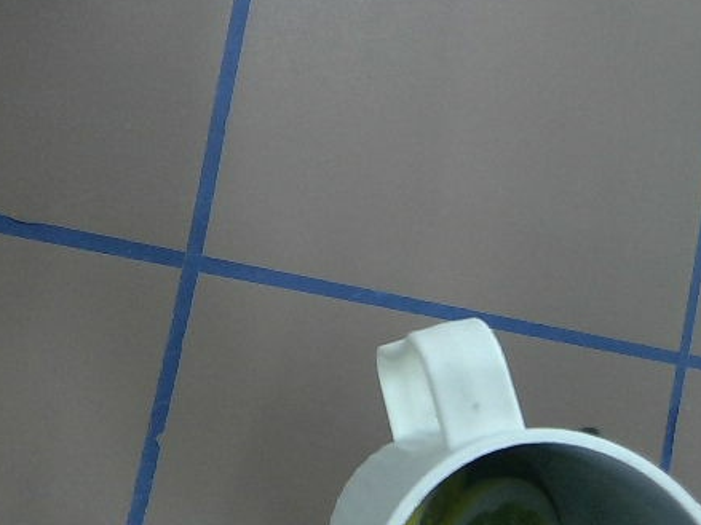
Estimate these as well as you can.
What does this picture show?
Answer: A white mug with something yellowish inside, seen from above near a flat surface marked with crossing blue lines.
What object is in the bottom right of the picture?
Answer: A white mug
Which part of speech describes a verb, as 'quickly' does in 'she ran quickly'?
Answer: An adverb
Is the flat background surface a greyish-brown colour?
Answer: Yes, greyish-brown
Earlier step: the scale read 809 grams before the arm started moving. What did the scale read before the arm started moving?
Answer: 809 grams
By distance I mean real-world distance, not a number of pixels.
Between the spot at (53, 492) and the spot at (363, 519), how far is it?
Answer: 0.270 meters
